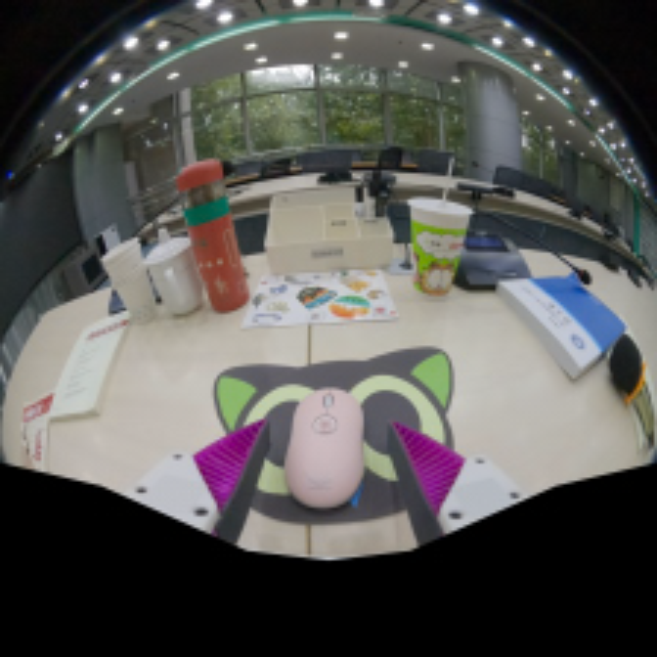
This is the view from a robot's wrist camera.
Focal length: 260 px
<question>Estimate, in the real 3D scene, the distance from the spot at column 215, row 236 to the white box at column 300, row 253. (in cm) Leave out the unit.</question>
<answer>15.6</answer>
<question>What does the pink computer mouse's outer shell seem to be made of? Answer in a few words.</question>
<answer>Smooth plastic, by the look of it.</answer>
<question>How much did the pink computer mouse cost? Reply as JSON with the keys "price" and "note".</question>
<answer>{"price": null, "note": "The photo doesn't show what the mouse cost, so I can't tell."}</answer>
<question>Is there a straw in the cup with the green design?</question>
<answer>Yes, a straw is sticking out of the top of that cup.</answer>
